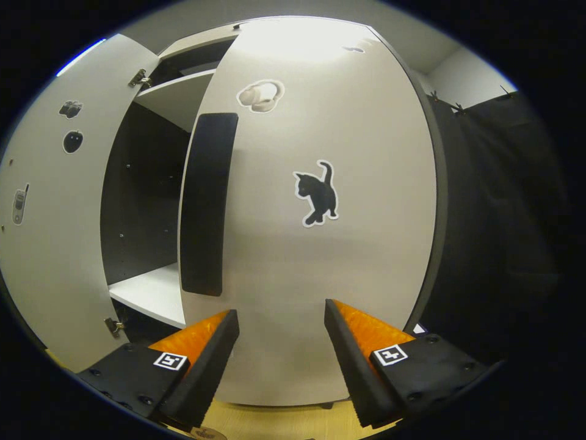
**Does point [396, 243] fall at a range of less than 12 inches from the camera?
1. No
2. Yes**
2. Yes

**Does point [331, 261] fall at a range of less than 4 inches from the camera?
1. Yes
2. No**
2. No

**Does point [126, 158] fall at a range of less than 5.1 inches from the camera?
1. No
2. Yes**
1. No

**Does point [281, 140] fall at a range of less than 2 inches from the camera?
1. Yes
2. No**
2. No

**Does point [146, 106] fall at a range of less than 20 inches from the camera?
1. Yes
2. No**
1. Yes

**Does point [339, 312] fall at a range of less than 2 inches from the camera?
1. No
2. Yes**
1. No

